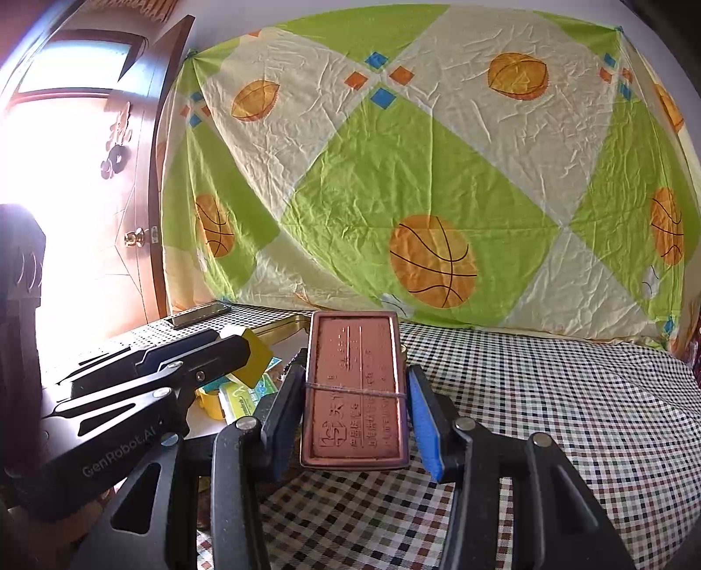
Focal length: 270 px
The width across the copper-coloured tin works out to 1.6 in.
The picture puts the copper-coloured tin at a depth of 4.3 in.
